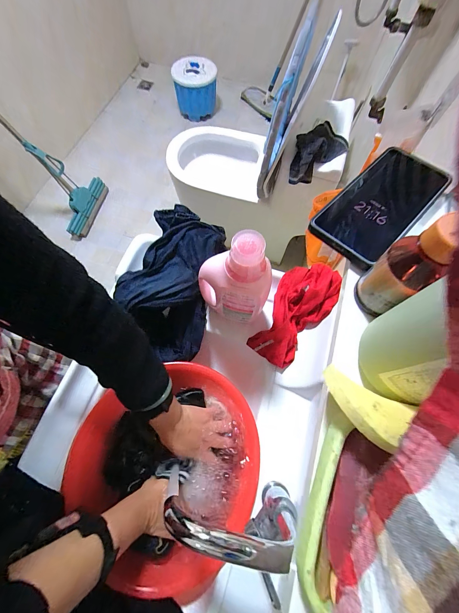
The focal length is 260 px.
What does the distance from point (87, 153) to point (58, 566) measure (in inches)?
82.51

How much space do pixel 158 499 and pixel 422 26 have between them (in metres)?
0.924

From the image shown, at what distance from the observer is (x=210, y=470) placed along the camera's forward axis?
0.468 metres

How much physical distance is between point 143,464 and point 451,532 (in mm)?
522

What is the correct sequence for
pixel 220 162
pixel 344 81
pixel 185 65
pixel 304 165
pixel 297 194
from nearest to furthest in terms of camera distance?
1. pixel 304 165
2. pixel 297 194
3. pixel 220 162
4. pixel 185 65
5. pixel 344 81

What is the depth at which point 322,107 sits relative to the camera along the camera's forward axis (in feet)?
3.452

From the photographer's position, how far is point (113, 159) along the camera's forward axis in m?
1.746

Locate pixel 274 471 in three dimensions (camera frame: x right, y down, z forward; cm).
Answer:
(8.2, 30.0, 47.7)

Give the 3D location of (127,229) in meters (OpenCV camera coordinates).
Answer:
(-0.555, -0.417, 1.427)

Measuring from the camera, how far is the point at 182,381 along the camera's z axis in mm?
536

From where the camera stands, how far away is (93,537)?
33.4cm

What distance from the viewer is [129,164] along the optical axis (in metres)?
1.699

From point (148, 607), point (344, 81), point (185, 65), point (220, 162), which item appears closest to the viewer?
point (148, 607)

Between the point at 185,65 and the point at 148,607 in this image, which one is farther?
the point at 185,65

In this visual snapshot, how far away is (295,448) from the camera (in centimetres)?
48.7

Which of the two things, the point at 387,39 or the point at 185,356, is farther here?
the point at 387,39

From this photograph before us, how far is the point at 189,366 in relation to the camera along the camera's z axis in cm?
52.8

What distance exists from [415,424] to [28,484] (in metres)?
0.555

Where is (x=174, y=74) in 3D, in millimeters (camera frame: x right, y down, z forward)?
(-305, -1288, 1463)

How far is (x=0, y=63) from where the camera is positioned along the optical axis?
53.54 inches

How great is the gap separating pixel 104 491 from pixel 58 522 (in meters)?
0.102

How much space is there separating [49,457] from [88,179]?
177.9 cm
